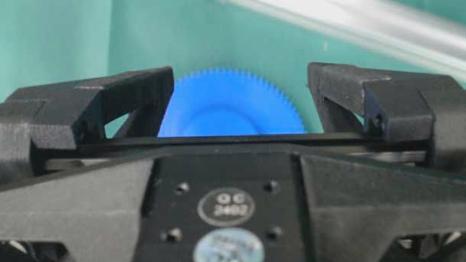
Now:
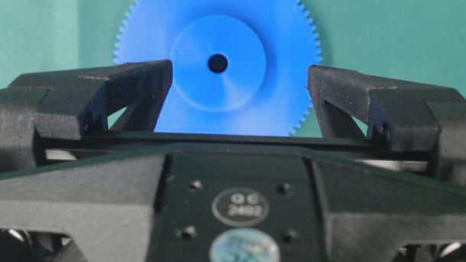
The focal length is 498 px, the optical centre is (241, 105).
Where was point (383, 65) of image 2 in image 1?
hidden
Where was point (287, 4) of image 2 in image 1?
[272, 117]
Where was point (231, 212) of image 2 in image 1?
moved
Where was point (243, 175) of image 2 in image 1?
moved
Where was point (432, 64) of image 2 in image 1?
hidden
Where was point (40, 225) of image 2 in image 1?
moved
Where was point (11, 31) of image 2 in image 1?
hidden
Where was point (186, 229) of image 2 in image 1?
on the gripper
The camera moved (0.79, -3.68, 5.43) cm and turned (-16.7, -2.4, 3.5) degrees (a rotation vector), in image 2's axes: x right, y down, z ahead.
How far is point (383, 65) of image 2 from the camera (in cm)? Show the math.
In image 1: hidden, so can't triangulate
Estimated depth ≈ 29.7 cm
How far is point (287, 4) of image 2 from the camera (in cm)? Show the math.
In image 1: (272, 117)
Lens distortion: small
With the camera's turn undone = (272, 117) rotated by (16.7, 2.4, -3.5) degrees = (291, -34)
Shift in y = -34 − 4 = -38 px
Pixels from centre = -34 − 105 = -139 px
Depth = (focal length × move down − pixels from centre × move ahead) ÷ shift = (498 × (-3.68) − (-139) × 5.43) ÷ (-38) = (-1832.64 − (-754.77)) ÷ (-38) = -1077.87 ÷ (-38) = 28.4 cm
